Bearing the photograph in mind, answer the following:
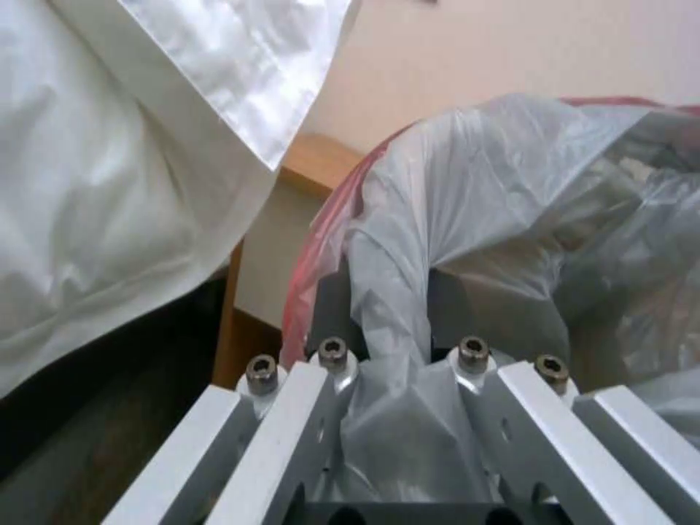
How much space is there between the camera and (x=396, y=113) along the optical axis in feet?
2.295

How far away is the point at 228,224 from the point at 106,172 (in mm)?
108

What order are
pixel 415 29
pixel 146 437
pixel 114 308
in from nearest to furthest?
pixel 114 308
pixel 146 437
pixel 415 29

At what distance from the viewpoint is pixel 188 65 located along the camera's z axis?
217 mm

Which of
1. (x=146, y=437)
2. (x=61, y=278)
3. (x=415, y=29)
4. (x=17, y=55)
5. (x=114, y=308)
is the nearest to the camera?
(x=17, y=55)

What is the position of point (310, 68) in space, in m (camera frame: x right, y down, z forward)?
(-0.029, -0.102, 0.250)

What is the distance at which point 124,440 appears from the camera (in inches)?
20.84

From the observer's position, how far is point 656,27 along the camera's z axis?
61.0 cm

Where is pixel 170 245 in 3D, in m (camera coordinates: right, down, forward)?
(-0.153, -0.010, 0.299)

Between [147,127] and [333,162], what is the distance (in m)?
0.300

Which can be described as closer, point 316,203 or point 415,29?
point 316,203

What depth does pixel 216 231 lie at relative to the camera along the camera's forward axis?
0.325 meters

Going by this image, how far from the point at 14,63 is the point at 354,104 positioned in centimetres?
57.5

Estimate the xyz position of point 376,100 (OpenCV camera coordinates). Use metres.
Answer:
(0.049, -0.237, 0.700)

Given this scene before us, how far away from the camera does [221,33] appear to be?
22.2 cm

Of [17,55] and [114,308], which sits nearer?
[17,55]

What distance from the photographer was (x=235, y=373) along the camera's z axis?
0.544 m

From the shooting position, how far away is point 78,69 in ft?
0.711

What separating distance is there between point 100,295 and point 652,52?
850 millimetres

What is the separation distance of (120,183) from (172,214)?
5.2 cm

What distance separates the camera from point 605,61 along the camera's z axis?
0.631 meters

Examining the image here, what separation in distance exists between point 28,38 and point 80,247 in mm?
93

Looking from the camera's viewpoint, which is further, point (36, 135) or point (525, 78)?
point (525, 78)
